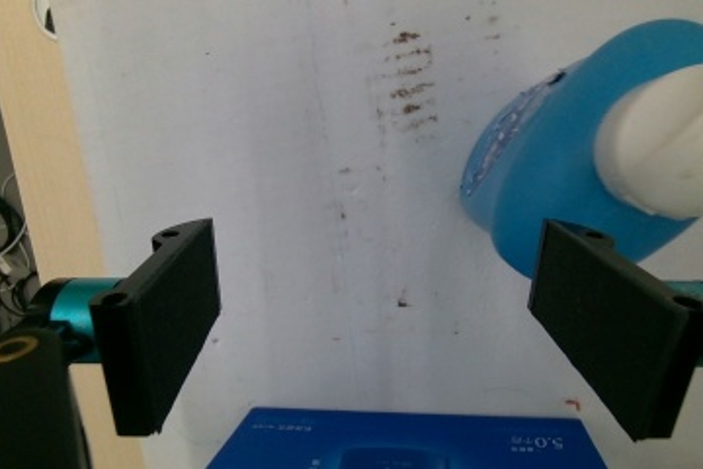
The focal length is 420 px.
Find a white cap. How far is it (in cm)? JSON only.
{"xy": [672, 151], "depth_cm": 8.6}
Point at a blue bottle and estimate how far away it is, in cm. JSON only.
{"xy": [532, 180], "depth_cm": 11.3}
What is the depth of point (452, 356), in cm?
30.2
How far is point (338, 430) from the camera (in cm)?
30.3
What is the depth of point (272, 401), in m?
0.340
